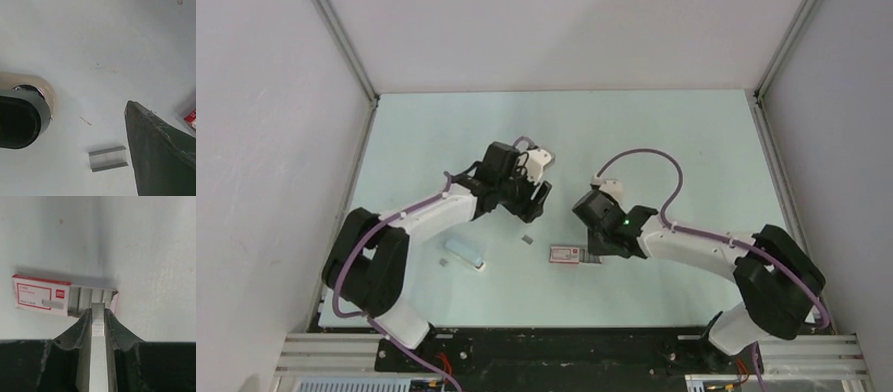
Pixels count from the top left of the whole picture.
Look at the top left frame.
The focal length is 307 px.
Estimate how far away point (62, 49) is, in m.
0.210
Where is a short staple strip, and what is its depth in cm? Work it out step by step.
Position in the image: (108, 158)
Edges: (90, 161), (125, 155)
Size in the image = sqrt((125 - 90)^2 + (161 - 155)^2) = 36 px
True size: about 2.6 cm
Distance from the camera = focal length * true size / size in the image = 307 * 2.6 / 36 = 22.2 cm
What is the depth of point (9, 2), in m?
0.205
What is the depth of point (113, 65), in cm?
21.3
